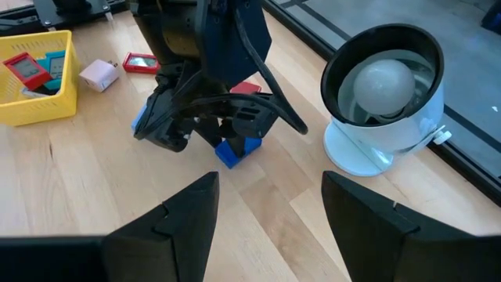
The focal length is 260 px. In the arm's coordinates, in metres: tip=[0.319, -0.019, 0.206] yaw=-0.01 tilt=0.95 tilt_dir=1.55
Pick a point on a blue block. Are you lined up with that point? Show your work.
Blue block: at (223, 150)
Going straight down, the gripper lands at: (254, 262)
Error right in the picture ≈ -0.043 m
Error up in the picture ≈ 0.138 m
Picture right, in the arm's axes = (cos(yaw), sin(yaw)) = (cos(-0.01), sin(-0.01)) = (1.000, -0.010)
Picture up, in the arm's axes = (-sin(yaw), cos(yaw)) = (0.010, 1.000)
Move = error right · picture right + error up · picture up = -0.043 · (1.000, -0.010) + 0.138 · (0.010, 1.000) = (-0.042, 0.138) m
New position = tip + move = (0.319, -0.019) + (-0.042, 0.138) = (0.277, 0.119) m
Length of the move = √((-0.042)² + 0.138²) = 0.144 m
Lined up (within 0.02 m)? 0.144 ≥ 0.02, so no
